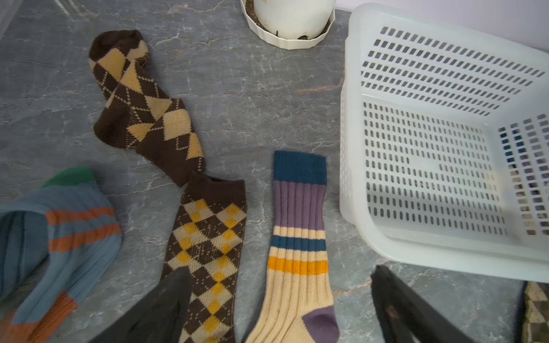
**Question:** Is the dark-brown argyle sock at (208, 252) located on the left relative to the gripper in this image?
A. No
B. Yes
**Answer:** B.

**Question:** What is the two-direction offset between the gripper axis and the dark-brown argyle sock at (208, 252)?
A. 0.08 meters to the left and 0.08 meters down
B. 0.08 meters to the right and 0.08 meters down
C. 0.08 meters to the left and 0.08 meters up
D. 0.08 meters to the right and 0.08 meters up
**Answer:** A.

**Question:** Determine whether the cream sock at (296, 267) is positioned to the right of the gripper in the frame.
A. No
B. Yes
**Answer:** B.

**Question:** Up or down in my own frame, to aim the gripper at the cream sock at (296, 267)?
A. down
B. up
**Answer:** A.

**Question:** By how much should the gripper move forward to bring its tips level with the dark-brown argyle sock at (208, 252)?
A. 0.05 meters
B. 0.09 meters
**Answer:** B.

